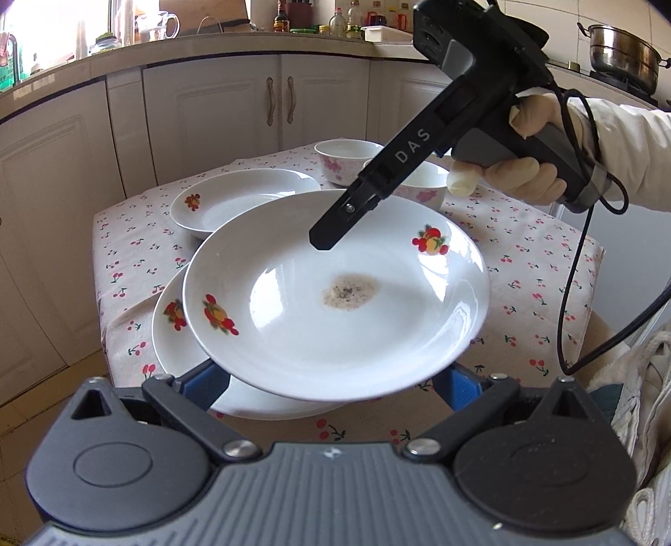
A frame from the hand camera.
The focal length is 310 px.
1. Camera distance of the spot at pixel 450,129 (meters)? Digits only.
0.131
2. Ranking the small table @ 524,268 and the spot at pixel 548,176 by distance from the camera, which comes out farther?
small table @ 524,268
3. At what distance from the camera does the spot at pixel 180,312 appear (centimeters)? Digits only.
21.1
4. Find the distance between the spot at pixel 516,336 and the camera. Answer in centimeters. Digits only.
21.8
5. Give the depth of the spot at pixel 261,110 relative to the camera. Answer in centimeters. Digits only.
75.6
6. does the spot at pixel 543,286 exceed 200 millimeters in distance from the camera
Yes.
